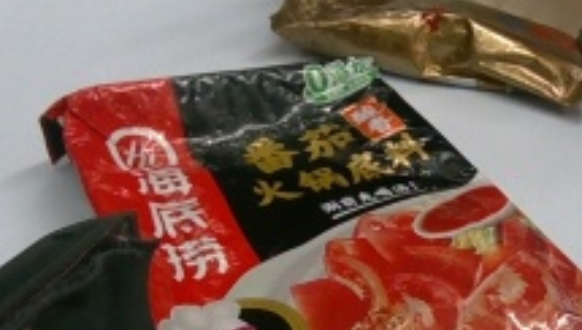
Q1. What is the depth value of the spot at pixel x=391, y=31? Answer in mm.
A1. Estimated at 323 mm.

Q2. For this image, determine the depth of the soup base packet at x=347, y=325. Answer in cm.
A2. Maybe 15.5 cm.

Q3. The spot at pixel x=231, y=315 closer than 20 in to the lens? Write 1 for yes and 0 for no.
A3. 1

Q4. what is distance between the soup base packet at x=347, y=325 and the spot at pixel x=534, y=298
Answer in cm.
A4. Close to 5.4 cm.

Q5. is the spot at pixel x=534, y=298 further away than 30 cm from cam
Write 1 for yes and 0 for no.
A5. 0

